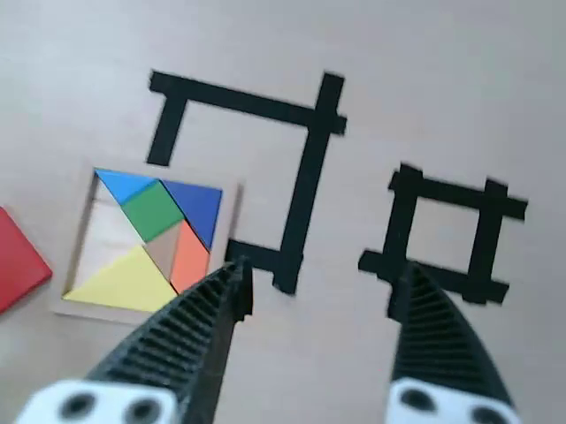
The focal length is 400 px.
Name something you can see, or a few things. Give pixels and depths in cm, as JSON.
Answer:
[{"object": "tape squares", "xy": [310, 169], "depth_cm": 31.1}]

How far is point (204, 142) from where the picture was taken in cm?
30.7

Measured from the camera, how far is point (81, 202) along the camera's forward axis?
0.299m

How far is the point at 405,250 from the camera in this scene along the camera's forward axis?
1.023 feet

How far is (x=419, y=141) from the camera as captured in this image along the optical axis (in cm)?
31.6

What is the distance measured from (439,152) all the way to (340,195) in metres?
0.085

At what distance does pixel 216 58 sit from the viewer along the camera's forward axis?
311mm

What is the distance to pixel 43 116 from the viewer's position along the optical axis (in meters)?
0.303

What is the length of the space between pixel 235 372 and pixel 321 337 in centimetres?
6.9

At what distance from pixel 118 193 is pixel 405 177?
219 millimetres

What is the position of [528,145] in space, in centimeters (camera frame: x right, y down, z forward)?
(19.8, -4.9, 31.9)

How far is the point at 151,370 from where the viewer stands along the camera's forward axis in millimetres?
83

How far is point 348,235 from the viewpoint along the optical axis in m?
0.310

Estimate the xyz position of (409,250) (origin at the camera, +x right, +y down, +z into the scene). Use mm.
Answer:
(102, 34, 312)

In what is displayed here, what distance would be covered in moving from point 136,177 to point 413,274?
23.8 centimetres
